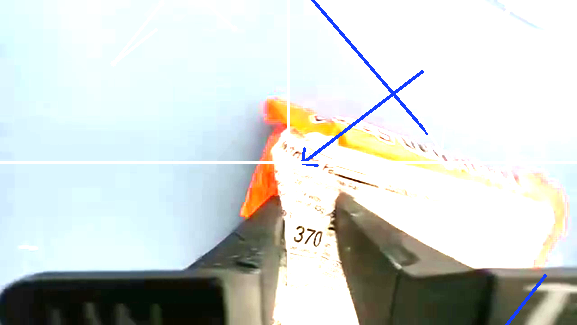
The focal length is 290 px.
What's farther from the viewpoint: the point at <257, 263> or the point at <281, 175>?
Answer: the point at <281, 175>
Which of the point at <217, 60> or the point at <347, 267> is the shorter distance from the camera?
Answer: the point at <347, 267>
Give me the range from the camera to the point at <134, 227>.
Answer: approx. 4.7 inches
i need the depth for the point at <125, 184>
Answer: approx. 4.6 inches
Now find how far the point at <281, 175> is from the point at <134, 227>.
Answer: approx. 2.7 inches
